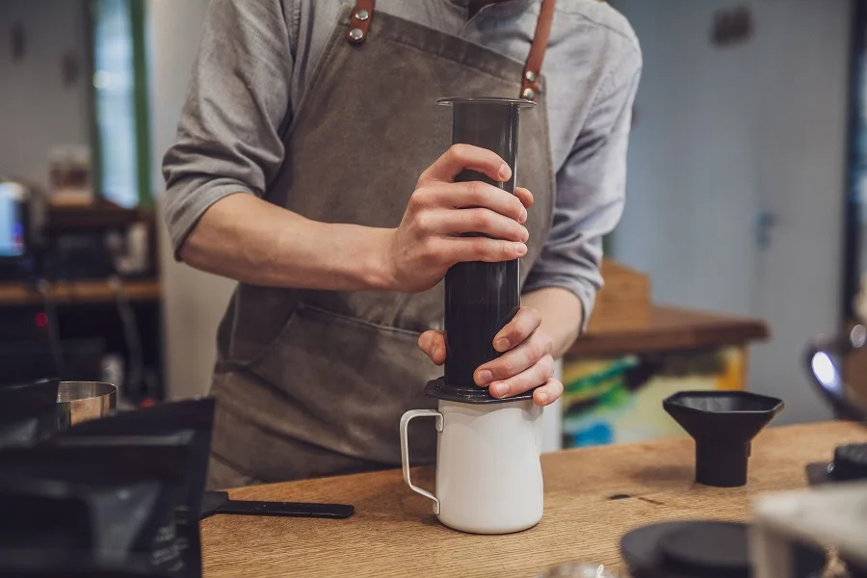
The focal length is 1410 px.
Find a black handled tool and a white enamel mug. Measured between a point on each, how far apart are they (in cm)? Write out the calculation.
Black handled tool: at (269, 509), depth ≈ 116.7 cm
White enamel mug: at (484, 465), depth ≈ 110.7 cm
Offset across the image ≈ 18.1 cm
Depth offset = 116.7 − 110.7 = 6.0 cm
Distance = √(offset across the image² + depth offset²) = √(18.1² + 6.0²) = 19.1 cm
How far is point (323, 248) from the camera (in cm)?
122.0
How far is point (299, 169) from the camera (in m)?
1.37
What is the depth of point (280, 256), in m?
1.24
